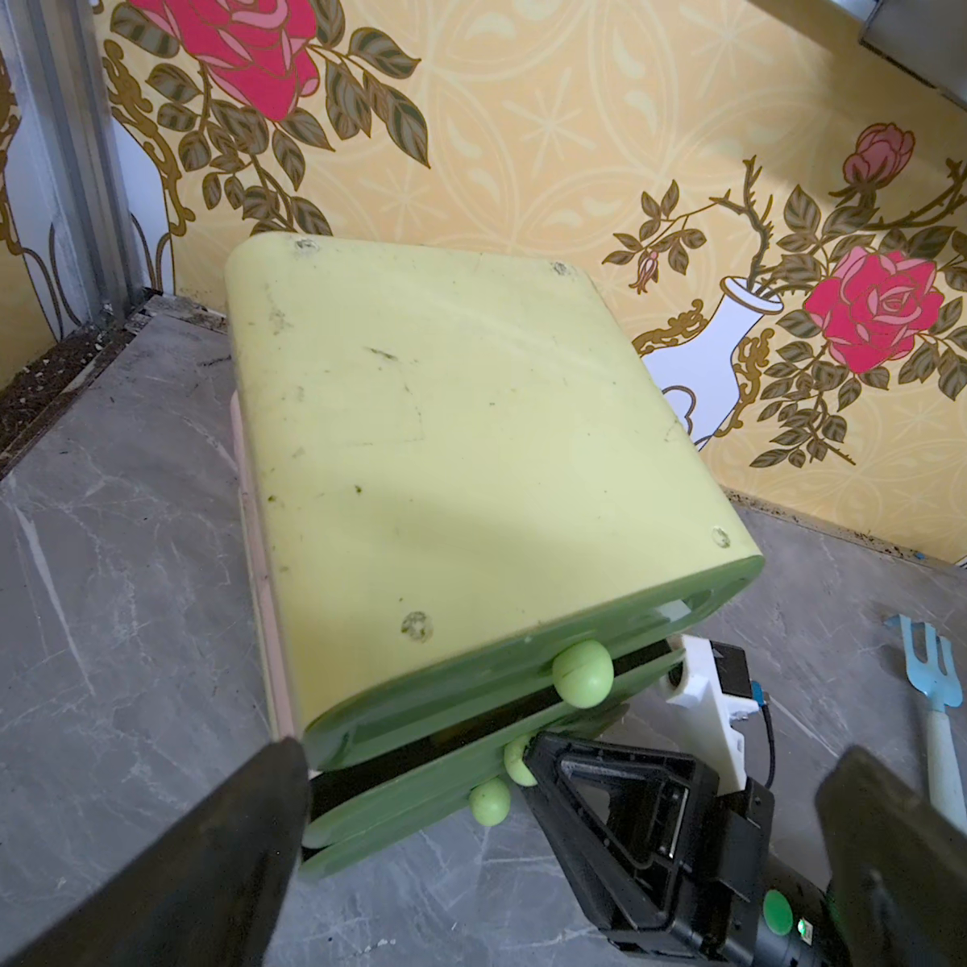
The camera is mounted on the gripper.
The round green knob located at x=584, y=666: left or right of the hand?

Right

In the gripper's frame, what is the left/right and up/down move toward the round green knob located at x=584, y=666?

Right by 0.011 m, then down by 0.060 m

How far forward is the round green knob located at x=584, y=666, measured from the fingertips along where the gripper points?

0.082 m

